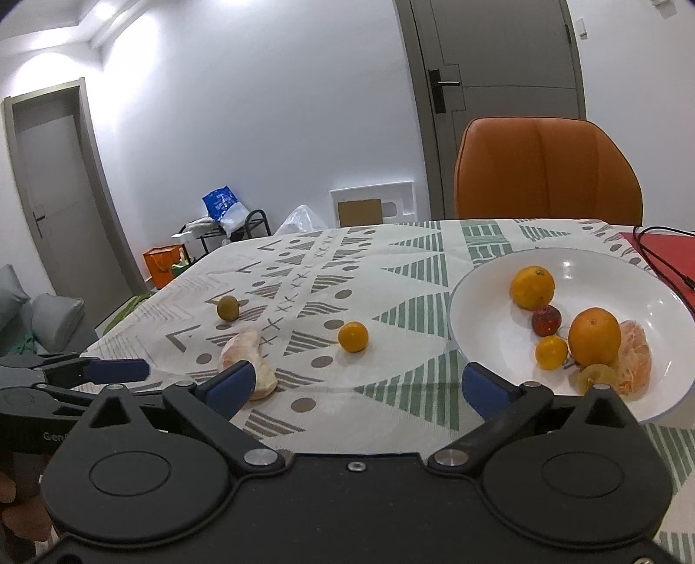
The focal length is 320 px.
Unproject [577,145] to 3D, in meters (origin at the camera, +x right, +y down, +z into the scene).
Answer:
(0.512, -0.329, 0.571)

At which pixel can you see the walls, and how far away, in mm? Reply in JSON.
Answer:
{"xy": [260, 129], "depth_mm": 1669}

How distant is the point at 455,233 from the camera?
43.0cm

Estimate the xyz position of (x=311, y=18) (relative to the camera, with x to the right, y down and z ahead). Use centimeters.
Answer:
(-24.1, -142.1, 126.2)

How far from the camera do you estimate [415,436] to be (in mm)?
180

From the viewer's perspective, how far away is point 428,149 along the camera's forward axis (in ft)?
4.928

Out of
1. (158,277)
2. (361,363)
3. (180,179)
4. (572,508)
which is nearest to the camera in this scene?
(572,508)

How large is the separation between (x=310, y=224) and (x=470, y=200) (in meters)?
1.179

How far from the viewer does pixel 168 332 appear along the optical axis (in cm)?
33.5

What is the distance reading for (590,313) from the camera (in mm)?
181

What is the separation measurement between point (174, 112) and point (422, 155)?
1.670m

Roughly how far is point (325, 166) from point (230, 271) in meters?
1.381

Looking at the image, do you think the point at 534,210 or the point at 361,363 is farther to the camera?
the point at 534,210

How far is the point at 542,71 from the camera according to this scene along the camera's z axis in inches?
43.99

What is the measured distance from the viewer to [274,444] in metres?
0.190

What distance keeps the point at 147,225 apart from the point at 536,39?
298.0 centimetres

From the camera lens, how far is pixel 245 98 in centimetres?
158.4

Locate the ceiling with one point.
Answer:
[104, 13]
